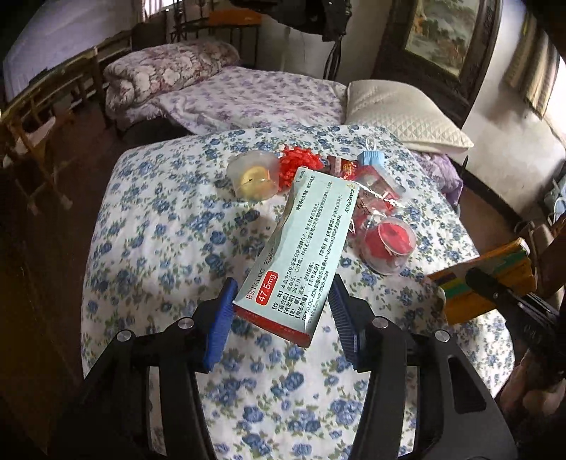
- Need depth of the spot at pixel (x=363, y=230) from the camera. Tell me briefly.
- Looking through the camera, the spot at pixel (x=363, y=230) is about 20.3 centimetres away.
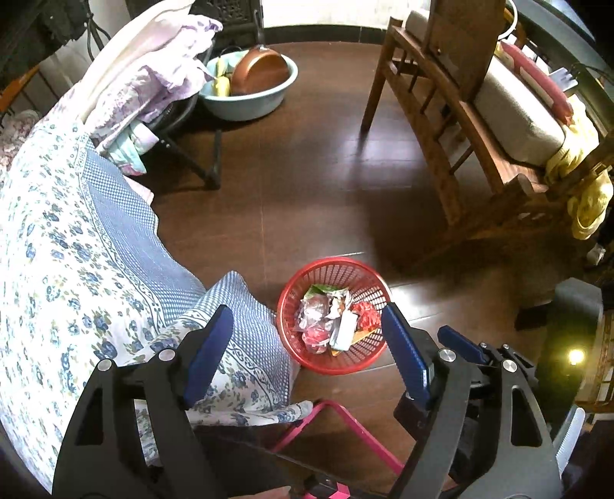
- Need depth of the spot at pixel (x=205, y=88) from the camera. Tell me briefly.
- Looking through the camera, the spot at pixel (x=205, y=88) is about 64.1 centimetres away.
